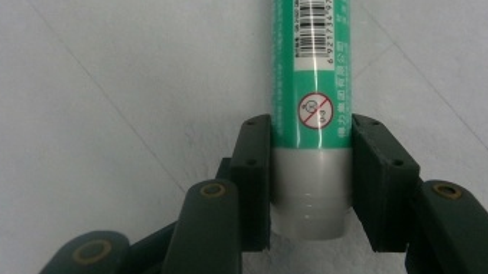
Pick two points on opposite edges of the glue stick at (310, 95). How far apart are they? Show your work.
Real size ≈ 2.0 cm
Endpoints: (273, 95), (350, 95)
Apparent size = 350 − 273 = 77 px
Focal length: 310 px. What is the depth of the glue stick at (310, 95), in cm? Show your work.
Depth = focal length × real size ÷ apparent size = 310 × 2.0 ÷ 77 = 8.1 cm
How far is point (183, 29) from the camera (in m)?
0.112
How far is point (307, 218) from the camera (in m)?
0.078
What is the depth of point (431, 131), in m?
0.109
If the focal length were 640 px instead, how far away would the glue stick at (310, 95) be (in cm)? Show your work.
Depth = focal length × real size ÷ apparent size = 640 × 2.0 ÷ 77 = 16.6 cm
